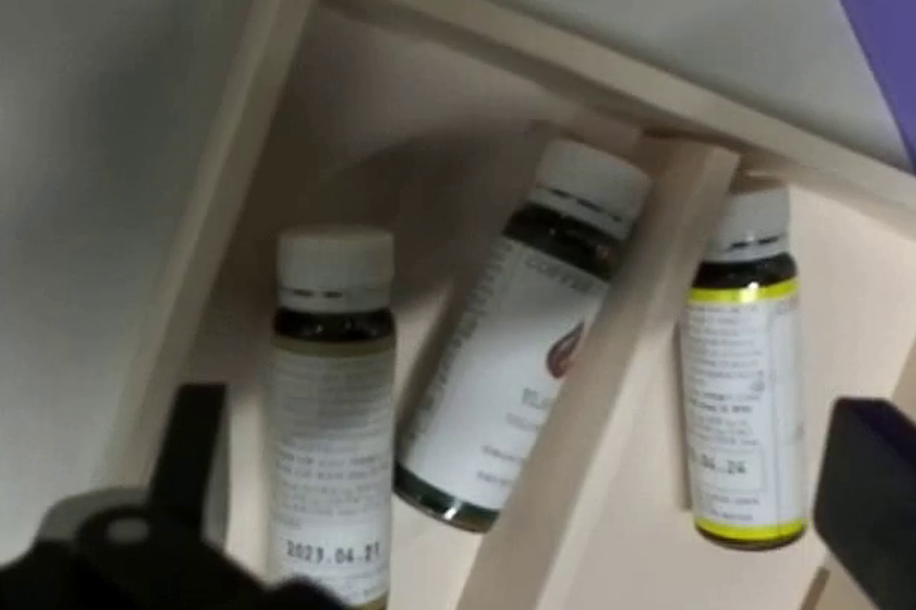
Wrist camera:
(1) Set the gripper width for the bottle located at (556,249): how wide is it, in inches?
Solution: Roughly 0.9in.
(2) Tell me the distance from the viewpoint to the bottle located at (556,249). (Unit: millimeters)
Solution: Roughly 210mm.
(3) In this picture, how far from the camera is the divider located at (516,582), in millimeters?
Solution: Roughly 226mm.
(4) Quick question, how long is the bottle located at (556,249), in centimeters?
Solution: Roughly 7.6cm.
